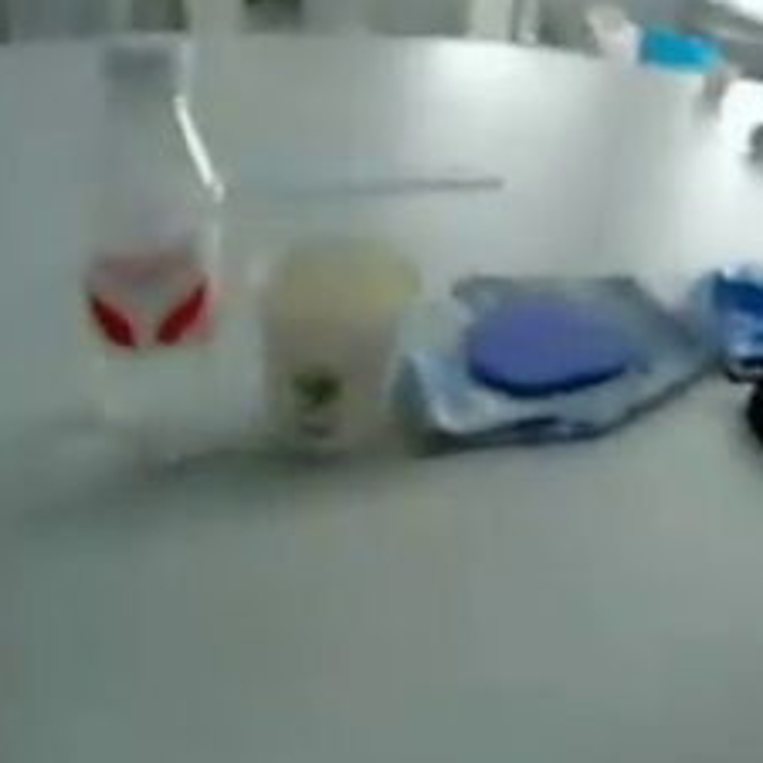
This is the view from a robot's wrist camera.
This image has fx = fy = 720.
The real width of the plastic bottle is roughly 4.8 centimetres.
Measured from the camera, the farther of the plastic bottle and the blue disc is the blue disc.
